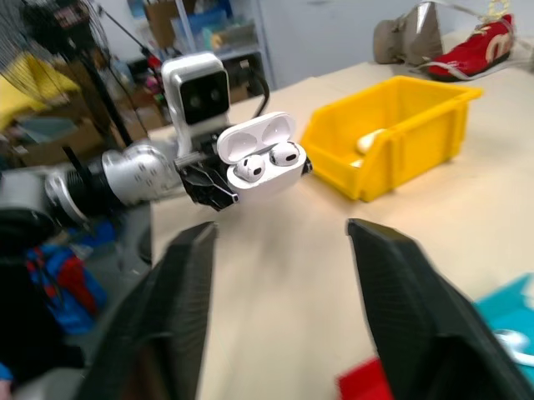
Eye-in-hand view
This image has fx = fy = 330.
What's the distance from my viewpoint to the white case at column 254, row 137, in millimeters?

208

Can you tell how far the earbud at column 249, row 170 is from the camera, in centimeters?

20.6

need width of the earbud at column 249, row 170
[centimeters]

1.6

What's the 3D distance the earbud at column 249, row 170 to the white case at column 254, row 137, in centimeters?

2.2

